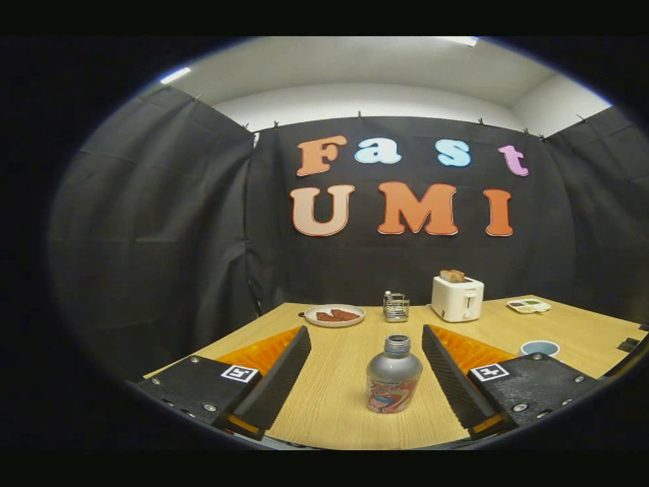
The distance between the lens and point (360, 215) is 88cm.
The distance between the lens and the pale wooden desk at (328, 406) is 25cm.
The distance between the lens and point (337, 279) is 89cm.
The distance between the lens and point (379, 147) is 86cm.
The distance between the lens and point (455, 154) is 78cm.
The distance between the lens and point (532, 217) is 68cm.
